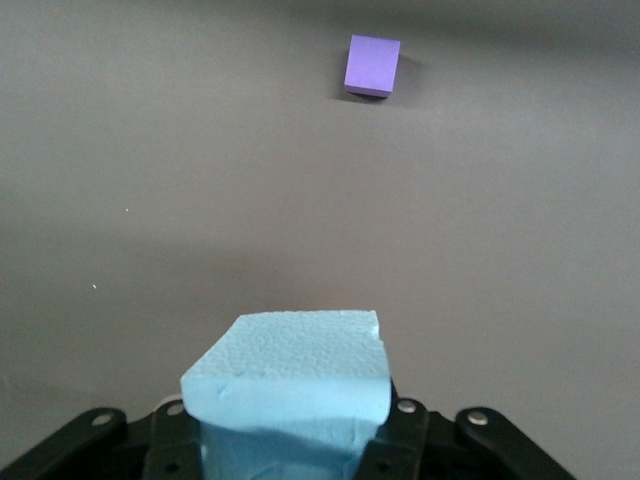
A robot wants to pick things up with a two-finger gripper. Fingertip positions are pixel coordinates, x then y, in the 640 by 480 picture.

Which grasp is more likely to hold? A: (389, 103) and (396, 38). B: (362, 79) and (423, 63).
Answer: A

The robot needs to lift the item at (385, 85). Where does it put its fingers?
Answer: [[340, 64], [402, 73]]

